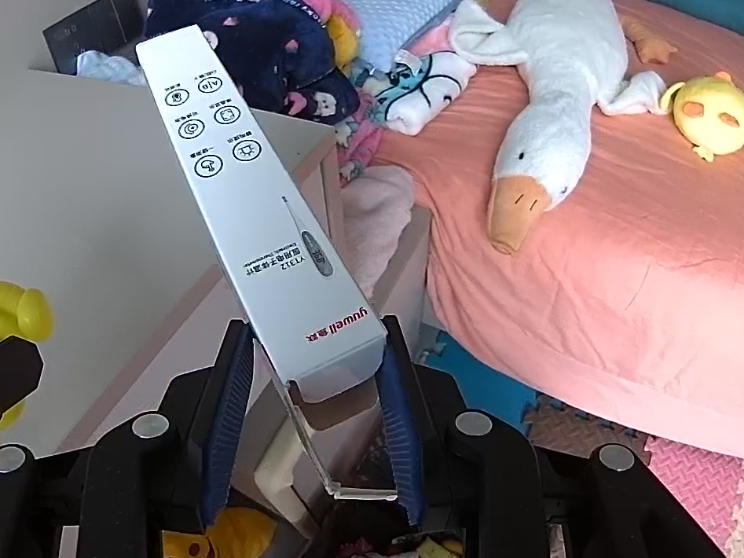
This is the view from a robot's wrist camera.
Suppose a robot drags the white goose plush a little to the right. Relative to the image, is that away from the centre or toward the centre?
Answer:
Away from the centre
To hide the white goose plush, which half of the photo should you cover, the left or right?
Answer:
Right
